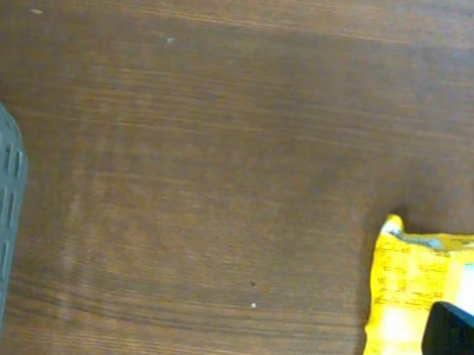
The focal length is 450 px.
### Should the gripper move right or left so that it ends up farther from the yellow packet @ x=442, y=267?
Left

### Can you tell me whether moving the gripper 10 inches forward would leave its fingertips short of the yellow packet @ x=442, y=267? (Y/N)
N

